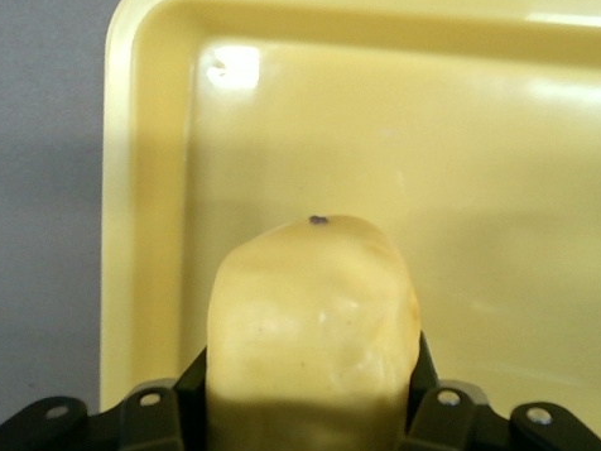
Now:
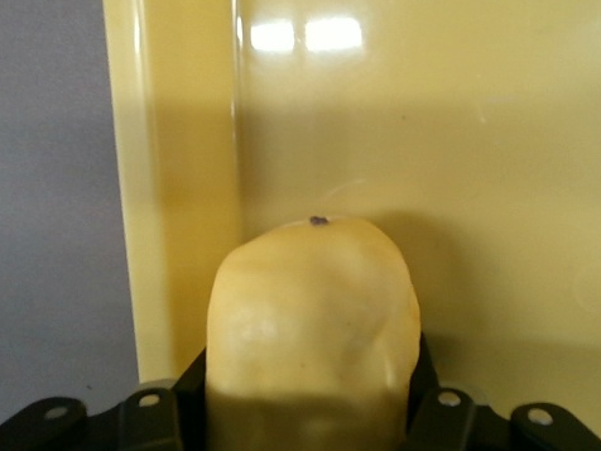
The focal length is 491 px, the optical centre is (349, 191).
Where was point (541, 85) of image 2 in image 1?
[392, 177]
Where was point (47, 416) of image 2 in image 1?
on the gripper
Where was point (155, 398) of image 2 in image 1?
on the gripper
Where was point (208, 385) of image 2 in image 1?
on the gripper
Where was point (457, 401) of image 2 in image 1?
on the gripper
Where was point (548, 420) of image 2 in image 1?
on the gripper
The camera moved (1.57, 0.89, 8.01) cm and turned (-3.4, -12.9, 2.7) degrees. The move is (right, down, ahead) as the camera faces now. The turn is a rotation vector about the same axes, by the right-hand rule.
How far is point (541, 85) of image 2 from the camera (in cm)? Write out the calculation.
Same point in image 1: (392, 177)
Lens distortion: small
Without the rotation = (392, 177) rotated by (3.4, 12.9, -2.7) degrees = (507, 141)
Shift in y = 141 - 85 = 56 px
Pixels from centre = 141 - 191 = -50 px
Depth = (focal length × move down - pixels from centre × move ahead) / shift = (491 × 0.89 - (-50) × 8.01) / 56 = (436.99 - (-400.5)) / 56 = 837.49 / 56 = 15.0 cm
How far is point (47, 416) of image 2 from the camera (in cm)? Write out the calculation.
Same point in image 1: it moves with the camera, so can't triangulate
Estimated depth ≈ 10.5 cm
